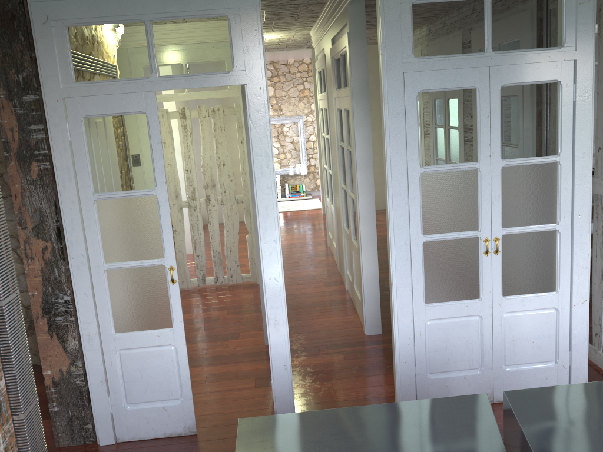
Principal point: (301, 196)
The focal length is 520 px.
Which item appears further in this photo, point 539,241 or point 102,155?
point 539,241

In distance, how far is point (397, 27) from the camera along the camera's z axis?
2.99m

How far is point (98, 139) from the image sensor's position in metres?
3.02

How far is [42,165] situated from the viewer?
9.94 feet

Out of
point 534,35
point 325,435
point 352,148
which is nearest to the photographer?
point 325,435

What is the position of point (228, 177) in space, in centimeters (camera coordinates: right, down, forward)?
(-84, -22, 596)

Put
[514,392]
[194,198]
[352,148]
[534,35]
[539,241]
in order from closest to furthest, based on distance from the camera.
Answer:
[514,392] → [534,35] → [539,241] → [352,148] → [194,198]

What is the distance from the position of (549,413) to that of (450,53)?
1965 millimetres

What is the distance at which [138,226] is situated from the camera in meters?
3.13

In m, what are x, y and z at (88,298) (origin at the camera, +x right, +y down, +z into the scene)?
(-1.29, 0.61, 3.15)

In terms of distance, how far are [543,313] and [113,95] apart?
2.98 m

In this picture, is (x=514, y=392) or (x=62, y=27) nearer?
(x=514, y=392)

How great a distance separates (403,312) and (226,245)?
3.19m

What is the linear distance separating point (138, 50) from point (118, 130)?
468 millimetres

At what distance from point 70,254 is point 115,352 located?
2.22 feet

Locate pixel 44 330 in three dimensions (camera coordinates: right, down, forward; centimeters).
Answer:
(-158, 82, 320)

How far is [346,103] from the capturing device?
15.2 ft

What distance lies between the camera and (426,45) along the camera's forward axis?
120 inches

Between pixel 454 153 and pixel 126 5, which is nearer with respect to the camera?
pixel 126 5

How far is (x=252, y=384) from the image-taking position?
393cm

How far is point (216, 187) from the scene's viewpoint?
951 centimetres

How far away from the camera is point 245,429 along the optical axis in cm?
229

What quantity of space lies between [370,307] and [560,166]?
203cm
